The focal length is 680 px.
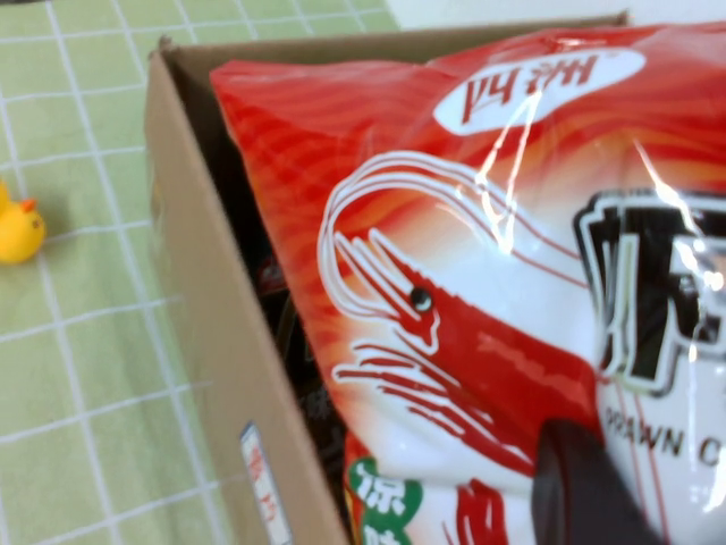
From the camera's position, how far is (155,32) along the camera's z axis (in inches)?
15.77

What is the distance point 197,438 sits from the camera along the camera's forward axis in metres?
0.29

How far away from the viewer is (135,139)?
0.36 meters

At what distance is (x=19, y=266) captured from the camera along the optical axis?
30.9cm

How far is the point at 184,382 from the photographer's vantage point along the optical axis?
0.980 feet

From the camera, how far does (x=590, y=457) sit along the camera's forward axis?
0.10 metres

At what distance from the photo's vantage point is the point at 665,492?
0.326ft

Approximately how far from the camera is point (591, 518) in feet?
0.27
